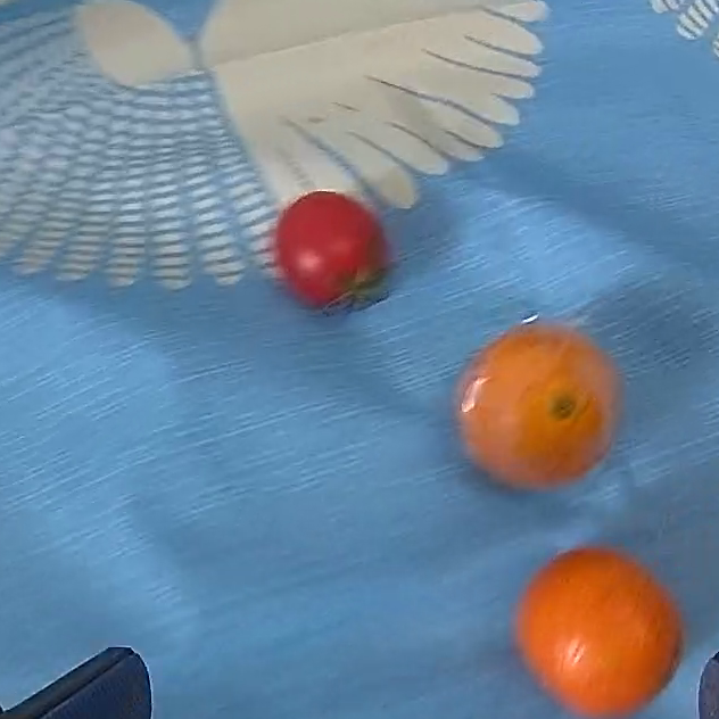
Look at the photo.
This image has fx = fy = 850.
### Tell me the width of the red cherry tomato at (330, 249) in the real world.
~1 inch.

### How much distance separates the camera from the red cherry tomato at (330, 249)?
~8 inches.

